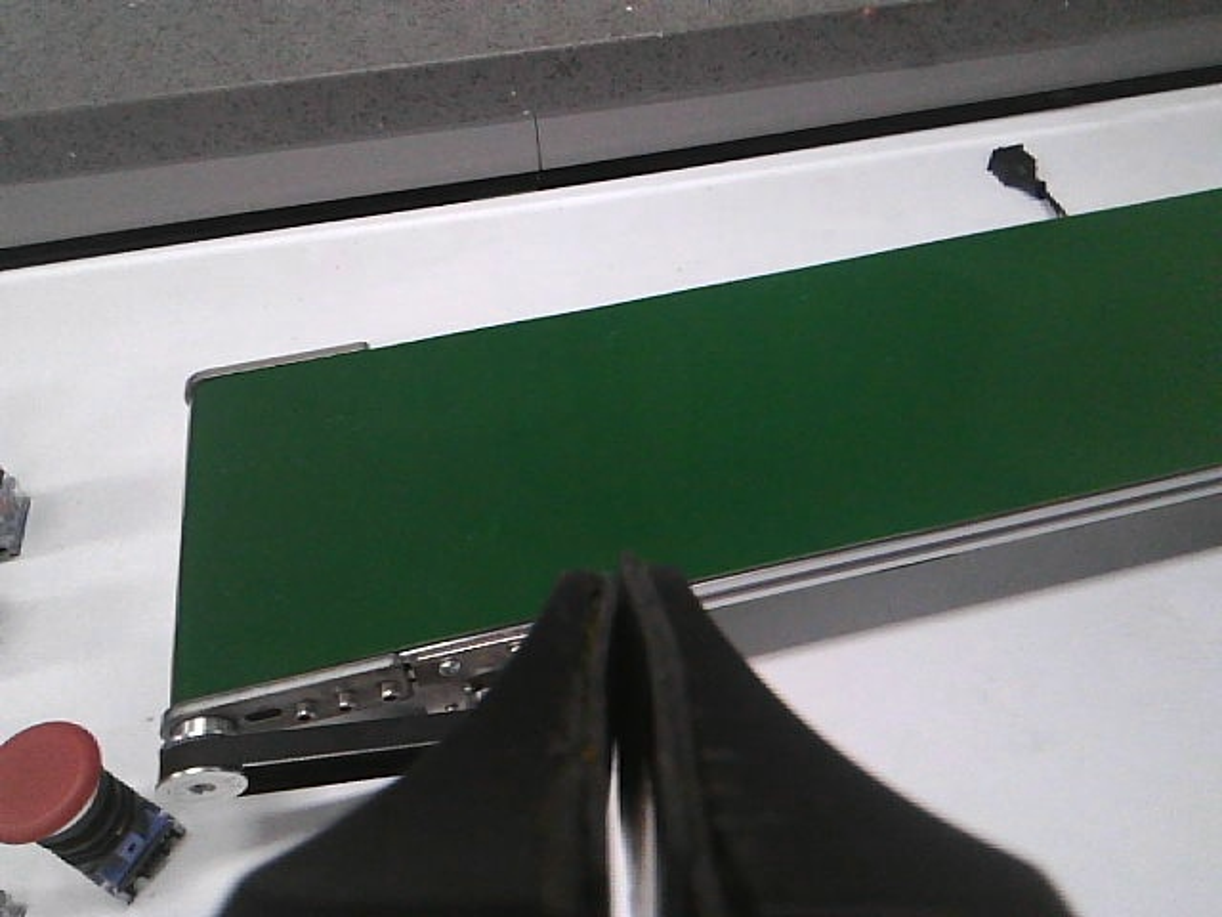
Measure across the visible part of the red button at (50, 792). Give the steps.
Actual size ≈ 3.6 cm
Edge pixels: (50, 723), (50, 835)
Apparent size = 835 - 723 = 112 px
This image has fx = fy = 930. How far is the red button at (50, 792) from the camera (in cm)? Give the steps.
Distance from the camera = focal length × actual size / apparent size = 930 × 3.6 / 112 = 29.9 cm
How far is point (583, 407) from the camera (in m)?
0.393
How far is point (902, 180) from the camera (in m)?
0.590
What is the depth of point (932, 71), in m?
0.591
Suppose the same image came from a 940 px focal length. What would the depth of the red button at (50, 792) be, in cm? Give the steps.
Distance from the camera = focal length × actual size / apparent size = 940 × 3.6 / 112 = 30.2 cm
